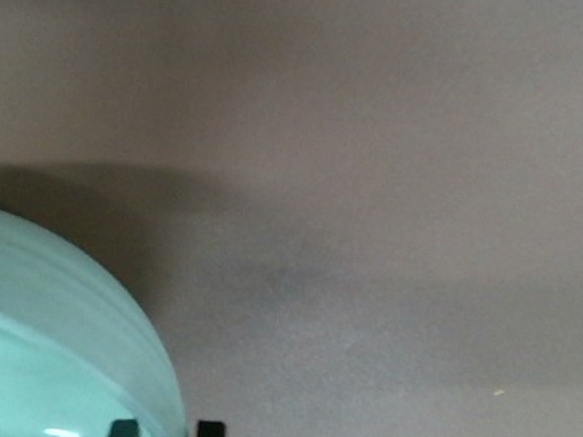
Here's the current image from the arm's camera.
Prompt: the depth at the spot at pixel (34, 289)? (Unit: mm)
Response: The spot at pixel (34, 289) sits about 122 millimeters away.

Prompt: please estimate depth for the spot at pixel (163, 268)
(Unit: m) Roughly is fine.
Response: It's 0.17 meters away.

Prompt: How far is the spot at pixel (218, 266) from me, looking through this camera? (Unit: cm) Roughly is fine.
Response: Somewhere near 17 centimeters.

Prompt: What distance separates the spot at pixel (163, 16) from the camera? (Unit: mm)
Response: About 130 millimeters from the camera.

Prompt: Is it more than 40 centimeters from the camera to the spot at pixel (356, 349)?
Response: no

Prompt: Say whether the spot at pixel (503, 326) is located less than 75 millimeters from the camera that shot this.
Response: no

